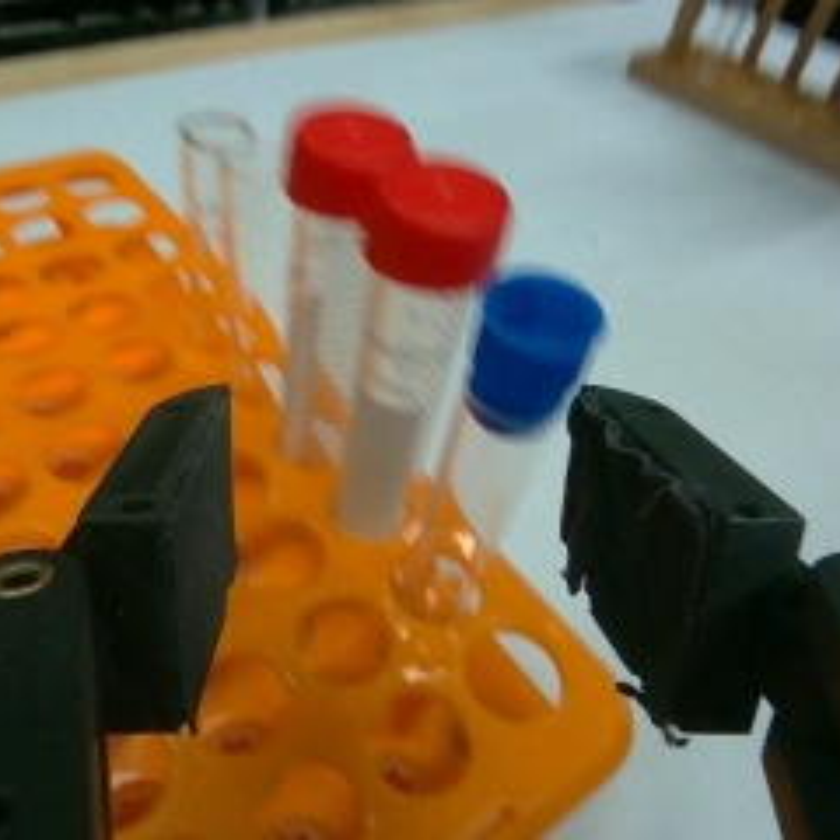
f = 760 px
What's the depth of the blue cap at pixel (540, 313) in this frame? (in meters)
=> 0.103 m.
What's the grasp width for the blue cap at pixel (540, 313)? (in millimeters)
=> 14 mm.
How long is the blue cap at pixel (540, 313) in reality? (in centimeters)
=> 2.3 cm.
